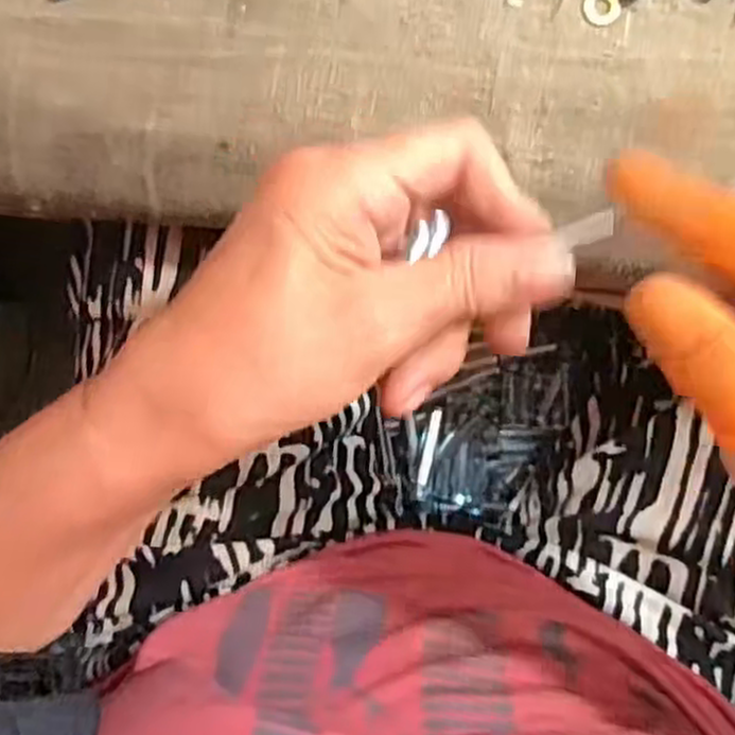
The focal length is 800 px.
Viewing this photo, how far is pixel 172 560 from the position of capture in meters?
0.391

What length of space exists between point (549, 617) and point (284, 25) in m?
0.276

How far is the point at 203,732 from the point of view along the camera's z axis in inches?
11.96

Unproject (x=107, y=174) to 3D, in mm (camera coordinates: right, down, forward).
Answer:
(-98, -75, 295)

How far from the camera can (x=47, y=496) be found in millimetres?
228

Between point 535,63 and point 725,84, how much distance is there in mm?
66

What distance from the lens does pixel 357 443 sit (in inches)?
17.32

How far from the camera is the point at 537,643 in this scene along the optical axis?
35.5 cm

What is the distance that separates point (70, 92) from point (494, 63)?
0.155m

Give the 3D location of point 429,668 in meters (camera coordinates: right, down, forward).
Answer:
(0.024, 0.112, 0.334)

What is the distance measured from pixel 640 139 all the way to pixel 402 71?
0.282 feet

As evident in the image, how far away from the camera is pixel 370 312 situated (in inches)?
8.41

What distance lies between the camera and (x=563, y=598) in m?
0.397

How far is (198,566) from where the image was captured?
39.2cm

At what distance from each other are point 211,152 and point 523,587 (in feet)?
0.803

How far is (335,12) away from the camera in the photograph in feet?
0.881

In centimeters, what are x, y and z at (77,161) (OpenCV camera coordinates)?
(-10.9, -8.0, 29.5)
